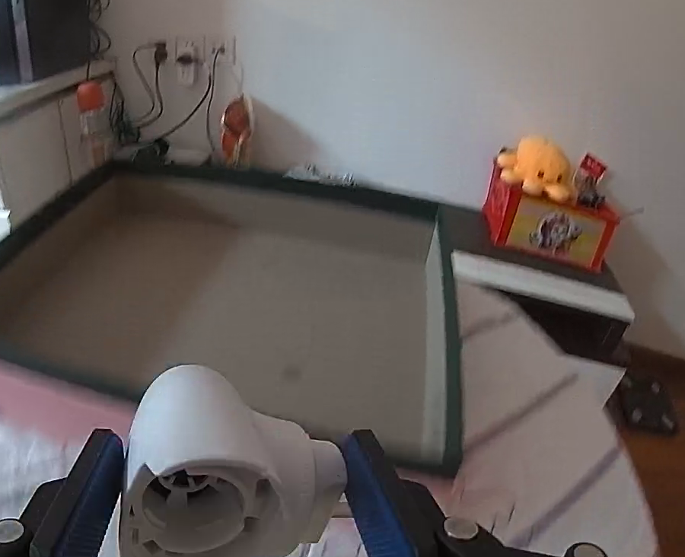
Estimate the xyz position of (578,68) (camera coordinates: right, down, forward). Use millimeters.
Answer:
(671, -566, 1073)

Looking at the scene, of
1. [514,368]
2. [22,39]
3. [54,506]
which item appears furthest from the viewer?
[22,39]

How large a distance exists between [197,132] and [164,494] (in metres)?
1.334

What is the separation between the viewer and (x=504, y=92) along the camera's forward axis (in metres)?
1.144

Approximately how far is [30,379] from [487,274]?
97.4 centimetres

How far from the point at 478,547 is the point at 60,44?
1.324 meters

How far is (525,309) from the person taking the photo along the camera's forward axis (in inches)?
42.11

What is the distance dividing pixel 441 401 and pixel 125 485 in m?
0.159

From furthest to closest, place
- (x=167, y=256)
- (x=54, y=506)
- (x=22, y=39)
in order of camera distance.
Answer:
(x=22, y=39)
(x=167, y=256)
(x=54, y=506)

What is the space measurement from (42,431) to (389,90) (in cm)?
118.1

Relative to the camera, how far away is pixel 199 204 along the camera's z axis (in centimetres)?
37.7

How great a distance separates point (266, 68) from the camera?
118.1 centimetres

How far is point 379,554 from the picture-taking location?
3.11 inches

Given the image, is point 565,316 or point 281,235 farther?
point 565,316

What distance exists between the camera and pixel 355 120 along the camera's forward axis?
1.237 m

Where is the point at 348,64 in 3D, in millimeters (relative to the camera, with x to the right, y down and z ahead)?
(40, -564, 1157)

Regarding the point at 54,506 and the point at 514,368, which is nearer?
the point at 54,506

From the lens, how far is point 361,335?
0.982 ft

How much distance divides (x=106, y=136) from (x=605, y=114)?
1.348m

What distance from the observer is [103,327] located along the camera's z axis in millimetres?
266

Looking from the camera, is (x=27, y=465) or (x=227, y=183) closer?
(x=27, y=465)

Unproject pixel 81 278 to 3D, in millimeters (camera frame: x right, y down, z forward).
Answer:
(-187, -3, 303)

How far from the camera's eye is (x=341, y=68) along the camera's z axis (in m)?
1.164
